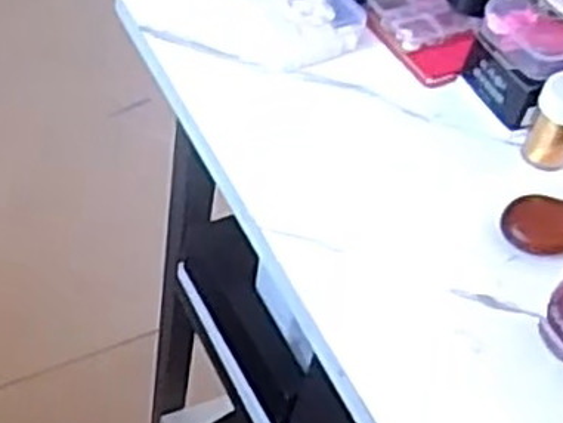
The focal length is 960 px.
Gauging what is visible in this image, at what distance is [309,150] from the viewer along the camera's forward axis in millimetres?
547

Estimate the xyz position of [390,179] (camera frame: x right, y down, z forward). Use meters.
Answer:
(0.057, -0.017, 0.539)

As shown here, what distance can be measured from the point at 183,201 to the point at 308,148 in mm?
180

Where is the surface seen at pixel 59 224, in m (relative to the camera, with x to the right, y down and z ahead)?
(-0.325, 0.018, 1.382)

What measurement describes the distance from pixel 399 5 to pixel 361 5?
0.023 m

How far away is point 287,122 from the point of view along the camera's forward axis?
1.823 feet

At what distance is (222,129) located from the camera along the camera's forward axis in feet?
1.801

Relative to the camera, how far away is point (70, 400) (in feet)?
4.430

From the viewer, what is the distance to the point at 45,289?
1376mm

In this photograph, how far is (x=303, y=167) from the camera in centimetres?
54.0

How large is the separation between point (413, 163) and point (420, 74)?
7.8 centimetres

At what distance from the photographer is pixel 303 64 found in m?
0.596

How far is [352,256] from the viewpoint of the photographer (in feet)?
1.656

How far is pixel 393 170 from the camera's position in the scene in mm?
542

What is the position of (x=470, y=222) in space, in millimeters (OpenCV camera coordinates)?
(96, 6, 522)

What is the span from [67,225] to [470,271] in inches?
37.85

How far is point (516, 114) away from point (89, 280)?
36.07 inches
